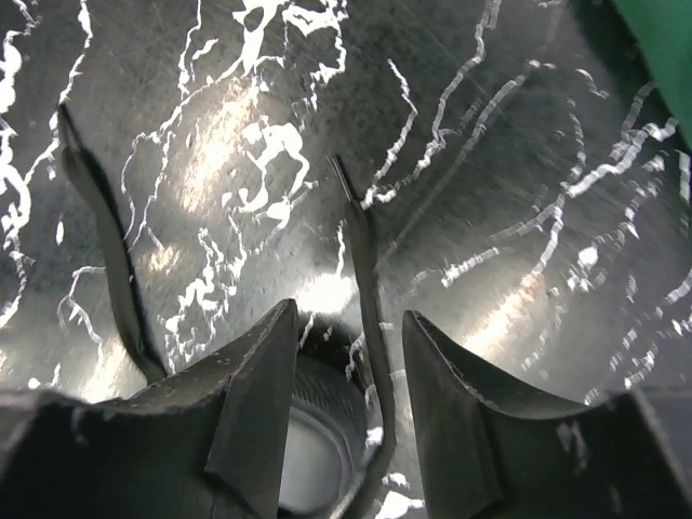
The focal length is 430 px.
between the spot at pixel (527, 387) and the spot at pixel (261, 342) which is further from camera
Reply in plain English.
The spot at pixel (261, 342), it's more distant.
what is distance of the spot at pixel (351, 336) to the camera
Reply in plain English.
Roughly 20.0 centimetres.
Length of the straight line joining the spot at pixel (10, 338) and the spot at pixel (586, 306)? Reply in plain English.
Just about 28.7 centimetres.
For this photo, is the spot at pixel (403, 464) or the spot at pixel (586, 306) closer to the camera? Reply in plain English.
Looks like the spot at pixel (586, 306).
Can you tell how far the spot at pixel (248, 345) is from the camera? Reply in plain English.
10.6 centimetres, roughly.
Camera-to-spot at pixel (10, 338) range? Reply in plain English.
The spot at pixel (10, 338) sits about 22.3 centimetres away.
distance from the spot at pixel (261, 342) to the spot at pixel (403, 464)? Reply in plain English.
Around 15.1 centimetres, point to point.
